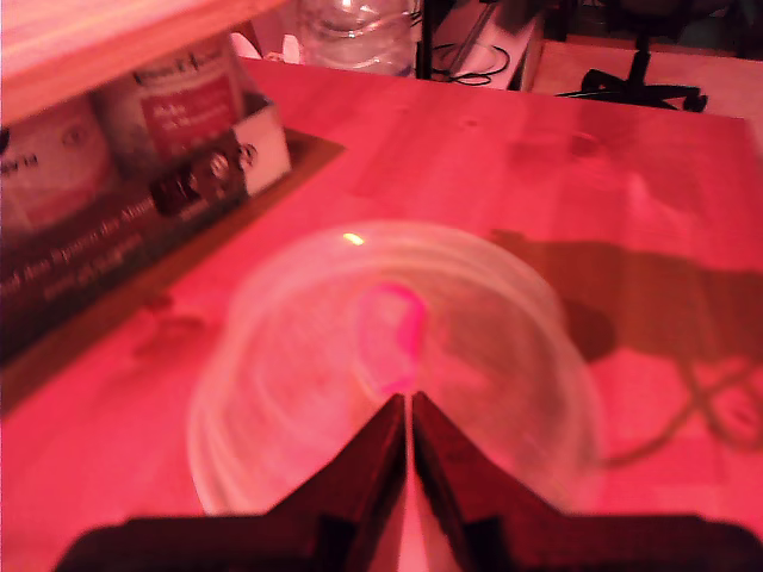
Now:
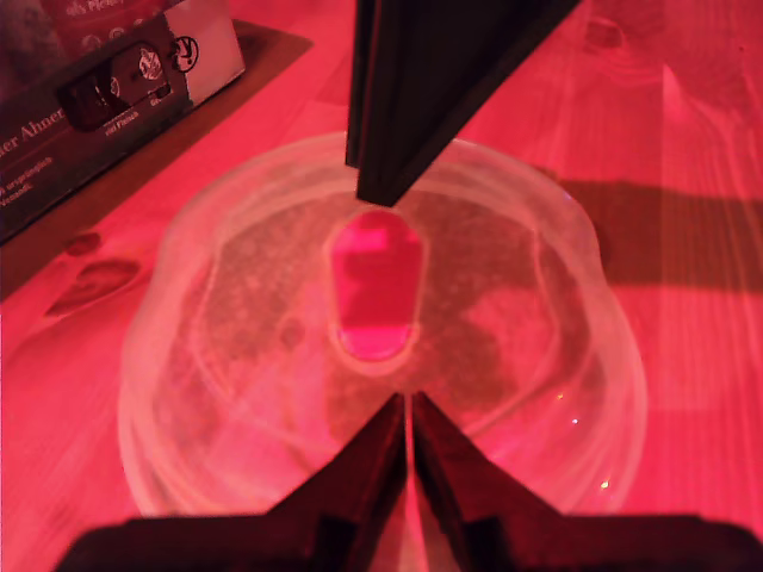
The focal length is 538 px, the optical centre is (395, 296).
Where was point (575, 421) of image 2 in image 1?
[546, 453]
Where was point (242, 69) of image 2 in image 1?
[289, 169]
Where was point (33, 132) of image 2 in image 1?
[130, 215]
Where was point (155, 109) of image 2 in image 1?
[220, 198]
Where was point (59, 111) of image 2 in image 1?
[150, 200]
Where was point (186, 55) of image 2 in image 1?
[247, 158]
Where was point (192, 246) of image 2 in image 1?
[246, 307]
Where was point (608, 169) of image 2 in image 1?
[582, 256]
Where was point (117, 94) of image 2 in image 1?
[194, 188]
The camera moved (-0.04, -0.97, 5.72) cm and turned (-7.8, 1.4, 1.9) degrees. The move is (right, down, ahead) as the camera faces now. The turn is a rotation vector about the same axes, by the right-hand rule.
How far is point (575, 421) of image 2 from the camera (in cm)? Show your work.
Same point in image 1: (546, 453)
Lens distortion: small
With the camera's turn undone = (546, 453) rotated by (7.8, -1.4, -1.9) degrees = (532, 371)
Disparity in y = 371 - 421 = -50 px
Pixels from centre = 371 - 296 = 75 px
Depth = (focal length * move down - pixels from centre * move ahead) / disparity = (538 * (-0.97) - 75 * 5.72) / (-50) = (-521.86 - 429) / (-50) = -950.86 / (-50) = 19.0 cm
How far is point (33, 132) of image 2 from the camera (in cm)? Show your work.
Same point in image 1: (130, 215)
Lens distortion: small
With the camera's turn undone = (130, 215) rotated by (7.8, -1.4, -1.9) degrees = (101, 146)
Disparity in x = 101 - 33 = 68 px
Pixels from centre = 101 - 395 = -294 px
Depth = (focal length * move right - pixels from centre * move ahead) / disparity = (538 * (-0.04) - (-294) * 5.72) / 68 = (-21.52 - (-1681.68)) / 68 = 1660.16 / 68 = 24.4 cm
